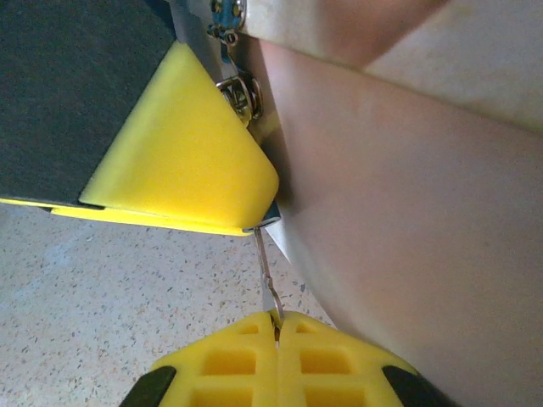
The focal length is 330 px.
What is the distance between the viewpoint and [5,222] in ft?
1.326

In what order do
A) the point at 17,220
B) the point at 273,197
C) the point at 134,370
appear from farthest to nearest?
the point at 17,220 → the point at 134,370 → the point at 273,197

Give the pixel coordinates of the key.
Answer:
(265, 264)

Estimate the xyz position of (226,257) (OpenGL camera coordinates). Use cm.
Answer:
(-3.1, -3.4, -22.4)

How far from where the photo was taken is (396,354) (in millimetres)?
70

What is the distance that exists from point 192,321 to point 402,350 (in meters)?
0.160

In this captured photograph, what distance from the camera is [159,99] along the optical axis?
61 mm

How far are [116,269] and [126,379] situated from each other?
0.094 m

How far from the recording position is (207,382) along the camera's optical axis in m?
0.060

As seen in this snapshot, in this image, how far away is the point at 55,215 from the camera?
36.1 centimetres

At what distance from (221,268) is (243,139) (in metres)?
0.159

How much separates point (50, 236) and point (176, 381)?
0.350 m

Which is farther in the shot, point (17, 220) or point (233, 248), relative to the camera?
point (17, 220)

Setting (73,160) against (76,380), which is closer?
(73,160)

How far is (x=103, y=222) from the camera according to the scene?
31.3 centimetres

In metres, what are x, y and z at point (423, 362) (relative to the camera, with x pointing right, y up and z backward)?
(0.029, -0.030, -0.063)

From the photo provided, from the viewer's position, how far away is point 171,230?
26.6 centimetres

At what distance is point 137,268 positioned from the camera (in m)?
0.254
